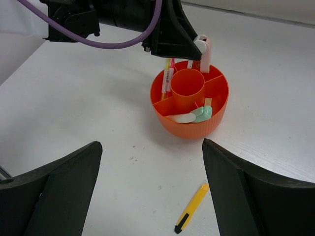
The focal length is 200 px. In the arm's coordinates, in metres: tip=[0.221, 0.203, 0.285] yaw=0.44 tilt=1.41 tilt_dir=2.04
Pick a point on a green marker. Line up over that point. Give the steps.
Green marker: pixel (202, 114)
Spot straight below the gripper: (183, 198)
Gap right in the image ≈ 0.051 m
Gap up in the image ≈ 0.103 m
Image right, in the arm's axes = (cos(yaw), sin(yaw)) = (cos(0.44), sin(0.44)) = (0.905, 0.426)
Image up, in the arm's axes = (-sin(yaw), cos(yaw)) = (-0.426, 0.905)
Move = gap right * image right + gap up * image up = 0.051 * (0.905, 0.426) + 0.103 * (-0.426, 0.905) = (0.002, 0.115) m
New position = tip + move = (0.221, 0.203) + (0.002, 0.115) = (0.223, 0.318) m
Length of the move = sqrt(0.002^2 + 0.115^2) = 0.115 m
Lined up before moving (within 0.02 m)? 0.115 >= 0.02, so no
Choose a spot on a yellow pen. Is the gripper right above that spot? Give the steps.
Yellow pen: pixel (190, 214)
Spot straight below the gripper: (183, 198)
Gap right in the image ≈ 0.011 m
Gap up in the image ≈ -0.028 m
Image right, in the arm's axes = (cos(yaw), sin(yaw)) = (cos(0.44), sin(0.44)) = (0.905, 0.426)
Image up, in the arm's axes = (-sin(yaw), cos(yaw)) = (-0.426, 0.905)
Move = gap right * image right + gap up * image up = 0.011 * (0.905, 0.426) + (-0.028) * (-0.426, 0.905) = (0.022, -0.021) m
New position = tip + move = (0.221, 0.203) + (0.022, -0.021) = (0.243, 0.182) m
Length of the move = sqrt(0.022^2 + (-0.021)^2) = 0.030 m
Lined up (within 0.02 m)? 0.030 >= 0.02, so no
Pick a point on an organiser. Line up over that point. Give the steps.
Organiser: pixel (216, 115)
Spot straight below the gripper: (183, 198)
Gap right in the image ≈ 0.076 m
Gap up in the image ≈ 0.118 m
Image right, in the arm's axes = (cos(yaw), sin(yaw)) = (cos(0.44), sin(0.44)) = (0.905, 0.426)
Image up, in the arm's axes = (-sin(yaw), cos(yaw)) = (-0.426, 0.905)
Move = gap right * image right + gap up * image up = 0.076 * (0.905, 0.426) + 0.118 * (-0.426, 0.905) = (0.019, 0.139) m
New position = tip + move = (0.221, 0.203) + (0.019, 0.139) = (0.240, 0.342) m
Length of the move = sqrt(0.019^2 + 0.139^2) = 0.140 m
Lined up before moving (within 0.02 m)? 0.140 >= 0.02, so no
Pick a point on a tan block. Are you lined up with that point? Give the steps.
Tan block: pixel (208, 101)
Spot straight below the gripper: (183, 198)
Gap right in the image ≈ 0.068 m
Gap up in the image ≈ 0.168 m
Image right, in the arm's axes = (cos(yaw), sin(yaw)) = (cos(0.44), sin(0.44)) = (0.905, 0.426)
Image up, in the arm's axes = (-sin(yaw), cos(yaw)) = (-0.426, 0.905)
Move = gap right * image right + gap up * image up = 0.068 * (0.905, 0.426) + 0.168 * (-0.426, 0.905) = (-0.010, 0.181) m
New position = tip + move = (0.221, 0.203) + (-0.010, 0.181) = (0.211, 0.384) m
Length of the move = sqrt((-0.010)^2 + 0.181^2) = 0.181 m
Lined up (within 0.02 m)? 0.181 >= 0.02, so no
